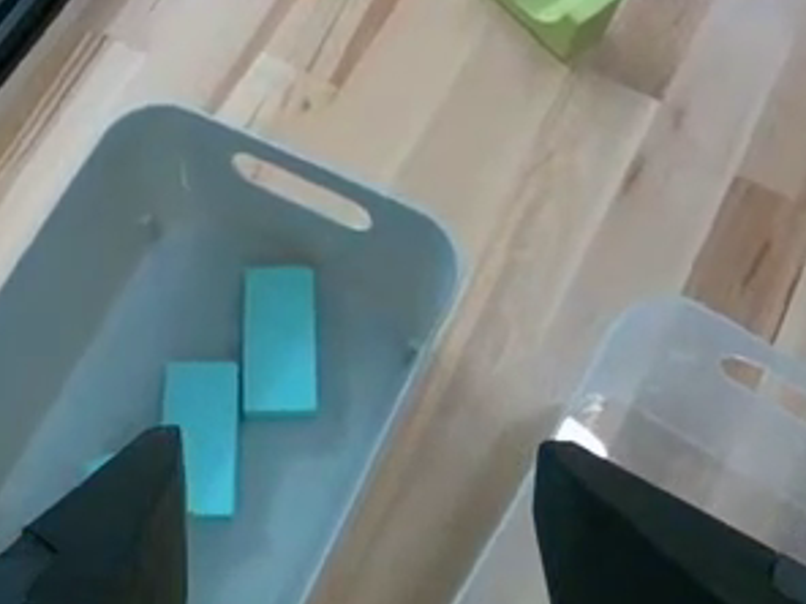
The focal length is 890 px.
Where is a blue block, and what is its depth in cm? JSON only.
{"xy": [281, 379], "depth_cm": 35.1}
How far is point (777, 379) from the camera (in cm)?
37.1
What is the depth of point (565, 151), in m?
0.407
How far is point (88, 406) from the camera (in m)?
0.361
